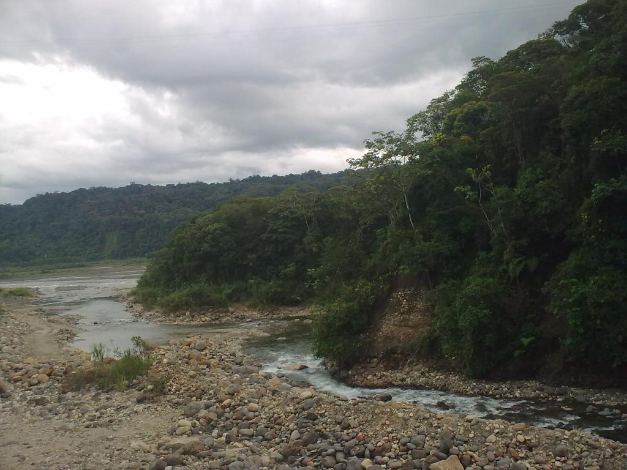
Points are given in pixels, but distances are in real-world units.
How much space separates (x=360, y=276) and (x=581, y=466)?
64.2 ft

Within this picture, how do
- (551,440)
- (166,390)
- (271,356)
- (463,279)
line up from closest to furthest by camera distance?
1. (551,440)
2. (166,390)
3. (463,279)
4. (271,356)

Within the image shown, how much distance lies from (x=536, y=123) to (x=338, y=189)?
26269 millimetres

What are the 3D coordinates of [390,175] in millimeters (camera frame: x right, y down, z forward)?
(3697, -2849, 23766)

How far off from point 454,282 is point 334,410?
7962 mm

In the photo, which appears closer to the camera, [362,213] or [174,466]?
[174,466]

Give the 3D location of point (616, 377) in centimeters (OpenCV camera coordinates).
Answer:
(819, 385, 1348)

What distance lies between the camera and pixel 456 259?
20078mm

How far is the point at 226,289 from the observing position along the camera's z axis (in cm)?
4216

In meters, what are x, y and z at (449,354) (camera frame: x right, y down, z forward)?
(4.50, 3.95, 16.52)

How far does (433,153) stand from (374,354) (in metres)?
9.40

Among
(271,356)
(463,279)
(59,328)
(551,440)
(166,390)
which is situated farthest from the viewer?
(59,328)

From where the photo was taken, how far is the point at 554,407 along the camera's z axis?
42.5 feet

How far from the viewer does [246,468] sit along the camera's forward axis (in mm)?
10148

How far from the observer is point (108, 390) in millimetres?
16578

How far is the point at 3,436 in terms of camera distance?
41.0 feet

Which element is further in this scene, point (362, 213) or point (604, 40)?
point (362, 213)

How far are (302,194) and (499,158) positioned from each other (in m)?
26.0

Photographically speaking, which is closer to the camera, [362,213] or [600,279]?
[600,279]

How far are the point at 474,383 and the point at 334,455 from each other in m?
6.36

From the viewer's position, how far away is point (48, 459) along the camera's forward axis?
1098 centimetres

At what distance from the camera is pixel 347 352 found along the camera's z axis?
1833cm

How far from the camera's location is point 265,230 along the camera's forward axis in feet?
148
